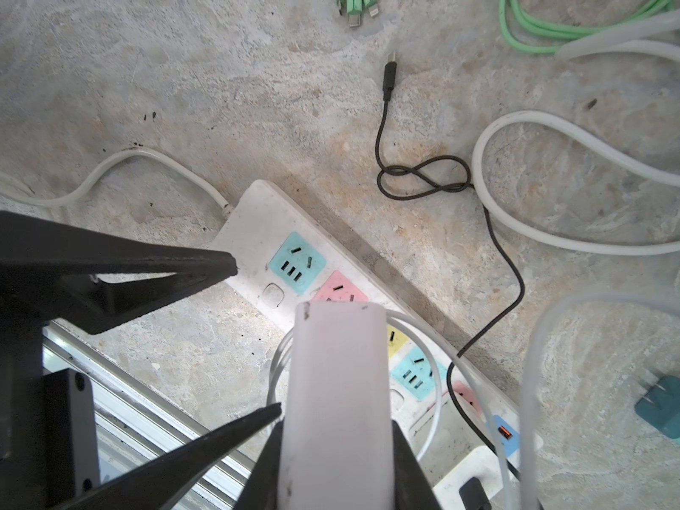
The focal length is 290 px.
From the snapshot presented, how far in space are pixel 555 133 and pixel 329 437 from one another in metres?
0.260

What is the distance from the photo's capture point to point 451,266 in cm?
24.1

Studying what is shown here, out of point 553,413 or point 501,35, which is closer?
point 501,35

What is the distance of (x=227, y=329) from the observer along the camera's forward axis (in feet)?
0.861

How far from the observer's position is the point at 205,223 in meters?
0.251

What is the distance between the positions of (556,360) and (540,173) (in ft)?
0.487

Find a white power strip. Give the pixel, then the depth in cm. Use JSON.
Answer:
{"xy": [254, 211], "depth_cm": 21.6}

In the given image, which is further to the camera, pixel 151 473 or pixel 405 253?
pixel 405 253

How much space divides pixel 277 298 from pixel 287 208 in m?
0.065

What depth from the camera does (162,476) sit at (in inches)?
3.00

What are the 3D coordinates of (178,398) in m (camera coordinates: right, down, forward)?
(-0.161, 0.134, 0.276)

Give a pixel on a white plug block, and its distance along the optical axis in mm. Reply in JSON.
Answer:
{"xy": [338, 389], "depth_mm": 71}

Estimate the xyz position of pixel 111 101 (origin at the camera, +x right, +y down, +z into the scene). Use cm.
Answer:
(-18.9, -11.9, 24.4)

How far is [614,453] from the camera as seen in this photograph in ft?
0.820

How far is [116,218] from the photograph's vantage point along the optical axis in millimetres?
257

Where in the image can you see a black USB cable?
[389, 81]

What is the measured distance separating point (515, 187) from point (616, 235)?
0.086 meters

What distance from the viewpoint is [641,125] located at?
21.8 cm

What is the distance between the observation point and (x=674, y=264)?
0.228m

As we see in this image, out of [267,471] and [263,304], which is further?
[263,304]
